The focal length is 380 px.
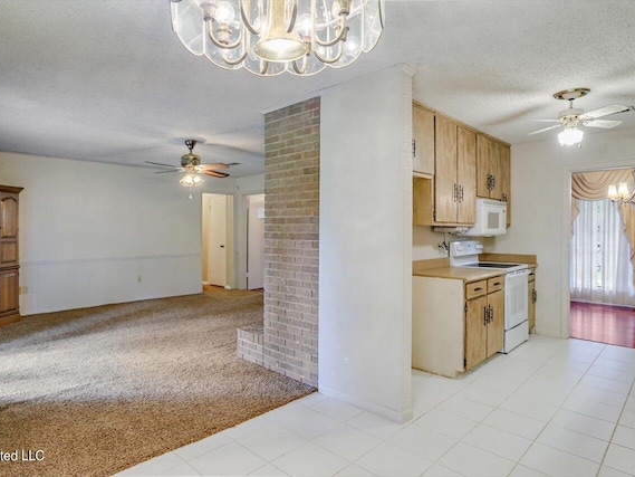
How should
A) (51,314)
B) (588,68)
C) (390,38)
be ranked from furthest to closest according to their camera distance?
(51,314)
(588,68)
(390,38)

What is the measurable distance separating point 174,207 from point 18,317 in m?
2.97

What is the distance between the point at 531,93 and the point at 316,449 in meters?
3.03

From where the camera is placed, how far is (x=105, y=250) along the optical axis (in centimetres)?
622

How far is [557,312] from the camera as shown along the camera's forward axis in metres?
4.61

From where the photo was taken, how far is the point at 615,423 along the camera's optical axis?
2.59 meters

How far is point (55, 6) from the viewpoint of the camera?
5.95 feet

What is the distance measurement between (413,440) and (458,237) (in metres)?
2.81

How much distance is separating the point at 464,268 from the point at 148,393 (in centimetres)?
322

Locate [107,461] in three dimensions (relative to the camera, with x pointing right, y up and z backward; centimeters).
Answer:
(-116, -123, -206)

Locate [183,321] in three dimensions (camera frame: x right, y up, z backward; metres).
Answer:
(-1.87, -1.15, -5.24)

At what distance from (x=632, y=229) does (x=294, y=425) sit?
6.48 meters

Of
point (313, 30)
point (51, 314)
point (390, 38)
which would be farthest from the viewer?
point (51, 314)

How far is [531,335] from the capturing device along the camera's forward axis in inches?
184

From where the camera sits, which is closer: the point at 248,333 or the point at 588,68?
the point at 588,68

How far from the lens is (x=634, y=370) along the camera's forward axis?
11.7 feet

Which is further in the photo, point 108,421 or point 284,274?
point 284,274

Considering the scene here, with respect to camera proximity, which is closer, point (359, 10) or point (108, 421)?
point (359, 10)

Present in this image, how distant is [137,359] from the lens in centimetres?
370

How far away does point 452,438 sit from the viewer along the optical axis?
7.77ft

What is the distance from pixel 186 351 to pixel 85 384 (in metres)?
1.03

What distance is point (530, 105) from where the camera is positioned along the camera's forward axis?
335cm

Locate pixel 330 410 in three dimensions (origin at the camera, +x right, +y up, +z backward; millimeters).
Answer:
(93, -1225, -2714)
